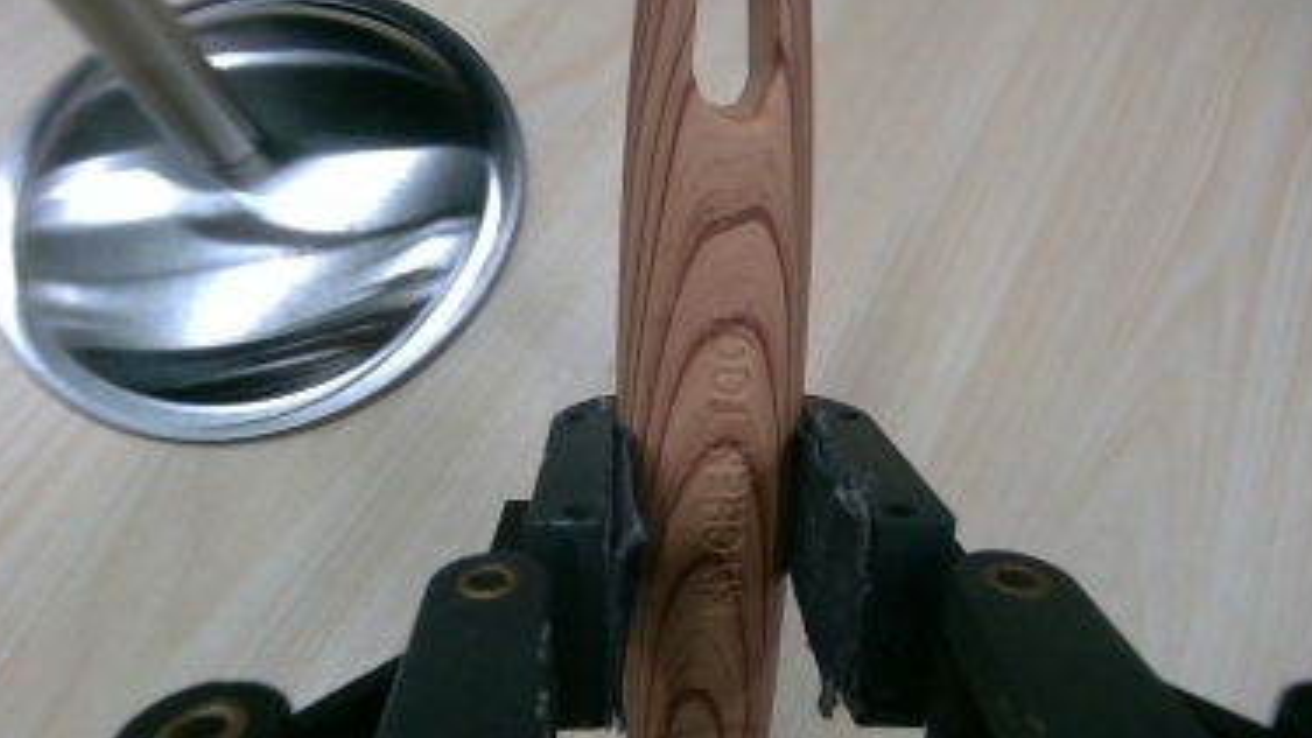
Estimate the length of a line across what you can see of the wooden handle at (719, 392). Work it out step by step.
True span ≈ 2.3 cm
Opposite edges: (617, 390), (802, 395)
Span in the image = √((802 − 617)² + (395 − 390)²) = 185 px
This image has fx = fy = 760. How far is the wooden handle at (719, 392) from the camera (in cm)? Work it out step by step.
Depth = focal length × true span ÷ span in the image = 760 × 2.3 ÷ 185 = 9.4 cm
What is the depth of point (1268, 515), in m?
0.184
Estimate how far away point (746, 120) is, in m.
0.084
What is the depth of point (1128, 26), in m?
0.232
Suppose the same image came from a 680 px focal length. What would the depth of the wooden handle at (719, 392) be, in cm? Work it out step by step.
Depth = focal length × true span ÷ span in the image = 680 × 2.3 ÷ 185 = 8.5 cm
